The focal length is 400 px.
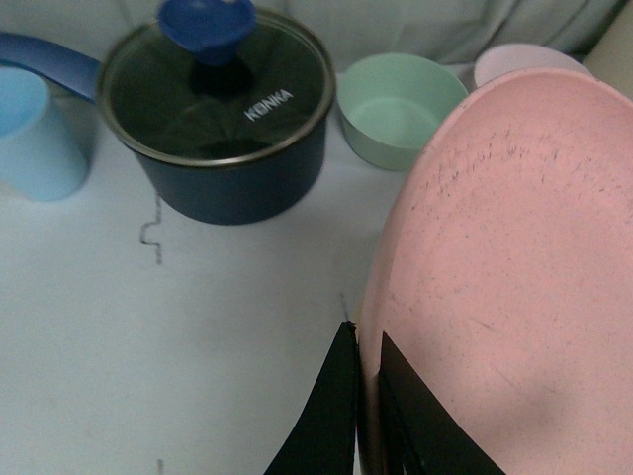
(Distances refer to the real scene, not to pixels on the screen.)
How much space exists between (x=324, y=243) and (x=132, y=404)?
7.09 inches

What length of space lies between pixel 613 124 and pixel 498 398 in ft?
0.41

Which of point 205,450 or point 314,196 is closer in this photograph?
point 205,450

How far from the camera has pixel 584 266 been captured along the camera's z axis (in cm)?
16.2

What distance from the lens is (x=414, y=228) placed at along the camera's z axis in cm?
12.8

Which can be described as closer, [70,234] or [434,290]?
[434,290]

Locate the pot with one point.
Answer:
(218, 130)

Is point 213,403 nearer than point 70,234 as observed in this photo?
Yes

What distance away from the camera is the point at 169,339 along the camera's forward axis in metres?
0.28

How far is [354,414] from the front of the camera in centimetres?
7.0

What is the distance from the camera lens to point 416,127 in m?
0.39

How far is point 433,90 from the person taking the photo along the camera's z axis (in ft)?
1.23

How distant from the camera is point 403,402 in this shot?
72mm

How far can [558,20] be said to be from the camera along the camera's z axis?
0.39 meters

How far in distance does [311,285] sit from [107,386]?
0.16 metres

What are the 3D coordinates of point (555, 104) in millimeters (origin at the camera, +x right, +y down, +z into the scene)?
(94, -55, 155)

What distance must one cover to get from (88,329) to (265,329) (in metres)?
0.13

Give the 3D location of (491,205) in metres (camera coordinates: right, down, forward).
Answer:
(0.066, -0.014, 0.148)
